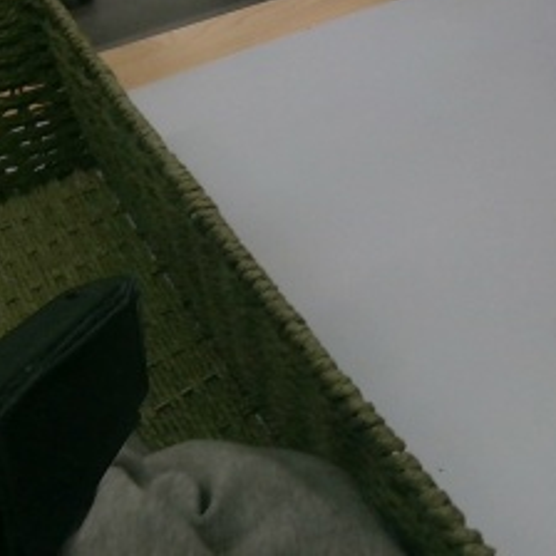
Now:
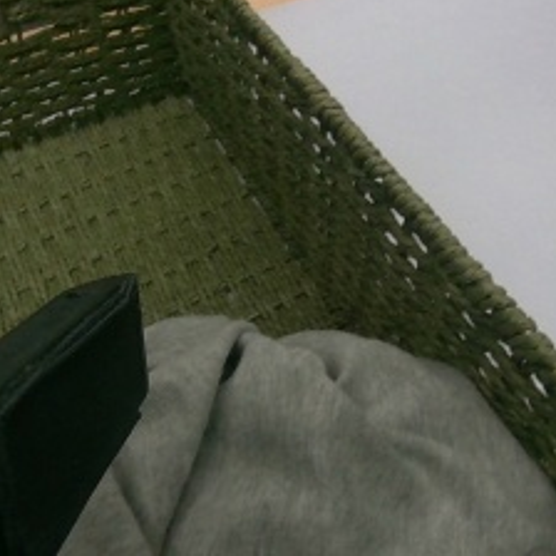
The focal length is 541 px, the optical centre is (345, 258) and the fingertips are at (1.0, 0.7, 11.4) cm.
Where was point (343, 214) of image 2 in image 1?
[232, 309]
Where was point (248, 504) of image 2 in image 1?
out of view
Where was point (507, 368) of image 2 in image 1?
[384, 485]
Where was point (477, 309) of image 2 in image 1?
[348, 424]
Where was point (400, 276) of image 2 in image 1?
[286, 377]
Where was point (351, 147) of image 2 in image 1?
[222, 249]
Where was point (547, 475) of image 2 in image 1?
out of view
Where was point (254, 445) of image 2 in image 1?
out of view
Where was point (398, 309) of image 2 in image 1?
[293, 404]
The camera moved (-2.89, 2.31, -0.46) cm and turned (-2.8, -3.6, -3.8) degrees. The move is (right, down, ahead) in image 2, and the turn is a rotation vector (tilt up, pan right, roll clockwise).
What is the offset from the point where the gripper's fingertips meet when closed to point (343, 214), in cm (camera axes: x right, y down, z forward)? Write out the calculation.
Match in image 1: (232, 309)
Lens distortion: small
Without the rotation = (232, 309) rotated by (2.8, 3.6, 3.8) degrees = (265, 276)
Shift in x = 265 - 343 = -78 px
Pixels from centre = 265 - 345 = -80 px
Depth = (focal length * move right - pixels from centre * move ahead) / shift = (541 * (-2.89) - (-80) * (-0.46)) / (-78) = (-1563.49 - 36.8) / (-78) = -1600.29 / (-78) = 20.5 cm
Right of the camera = (x - centre x) * depth / focal length = (343 - 345) * 20.5 / 541 = -0.1 cm
Down from the camera = (y - centre y) * depth / focal length = (214 - 258) * 20.5 / 541 = -1.7 cm
From the fingertips = (right, down, depth) - fingertips = (-0.1, -1.7, 20.5) - (1.0, 0.7, 11.4) = (-1.1, -2.4, 9.1) cm
Is that point where the fingertips would close? no
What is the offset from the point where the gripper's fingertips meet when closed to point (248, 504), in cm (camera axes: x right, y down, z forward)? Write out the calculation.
Match in image 1: out of view, so can't triangulate
Depth by eye ≈ 12.1 cm
Right of the camera = (x - centre x) * depth / focal length = (248 - 345) * 12.1 / 541 = -2.2 cm
Down from the camera = (y - centre y) * depth / focal length = (504 - 258) * 12.1 / 541 = 5.5 cm
From the fingertips = (right, down, depth) - fingertips = (-2.2, 5.5, 12.1) - (1.0, 0.7, 11.4) = (-3.2, 4.8, 0.7) cm
Is that point where the fingertips would close? no
